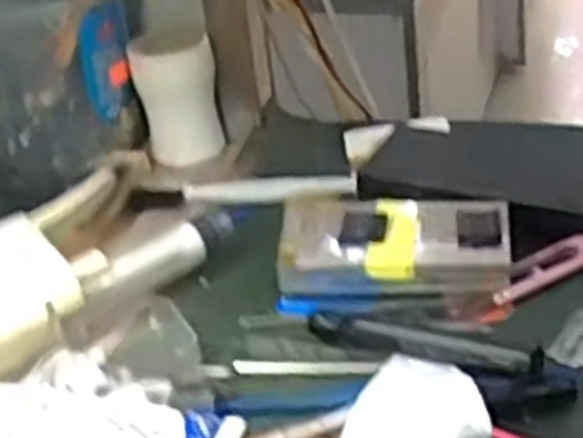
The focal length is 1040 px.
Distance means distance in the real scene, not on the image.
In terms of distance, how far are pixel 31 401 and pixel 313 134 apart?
0.313 meters

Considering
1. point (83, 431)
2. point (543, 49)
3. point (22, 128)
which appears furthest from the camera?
point (543, 49)

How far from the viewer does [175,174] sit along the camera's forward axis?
710 millimetres

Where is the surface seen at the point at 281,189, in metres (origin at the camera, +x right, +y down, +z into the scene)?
(-0.006, -0.018, 0.658)

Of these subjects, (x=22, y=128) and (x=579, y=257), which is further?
(x=22, y=128)

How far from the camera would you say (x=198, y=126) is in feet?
2.303

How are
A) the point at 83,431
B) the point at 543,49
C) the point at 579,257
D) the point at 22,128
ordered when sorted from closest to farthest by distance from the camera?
the point at 83,431
the point at 579,257
the point at 22,128
the point at 543,49

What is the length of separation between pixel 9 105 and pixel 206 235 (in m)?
0.175

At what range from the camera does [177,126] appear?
69.9 centimetres

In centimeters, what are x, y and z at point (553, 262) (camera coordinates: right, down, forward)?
(14.3, 2.4, 55.8)

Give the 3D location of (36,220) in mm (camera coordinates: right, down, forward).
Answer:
(-139, 0, 587)

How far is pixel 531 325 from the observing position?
52.9 cm

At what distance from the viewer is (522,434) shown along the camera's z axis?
455mm

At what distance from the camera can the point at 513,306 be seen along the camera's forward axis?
1.774 feet

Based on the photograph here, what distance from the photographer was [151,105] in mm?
697

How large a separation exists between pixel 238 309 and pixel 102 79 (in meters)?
0.204

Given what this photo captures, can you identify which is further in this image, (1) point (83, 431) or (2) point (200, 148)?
(2) point (200, 148)

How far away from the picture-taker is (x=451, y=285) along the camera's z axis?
0.552 metres

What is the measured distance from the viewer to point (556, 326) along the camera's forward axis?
0.526 meters

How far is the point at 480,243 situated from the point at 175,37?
28.3cm

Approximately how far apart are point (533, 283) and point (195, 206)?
0.742ft

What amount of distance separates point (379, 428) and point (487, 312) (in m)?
0.108

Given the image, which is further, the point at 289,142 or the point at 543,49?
the point at 543,49
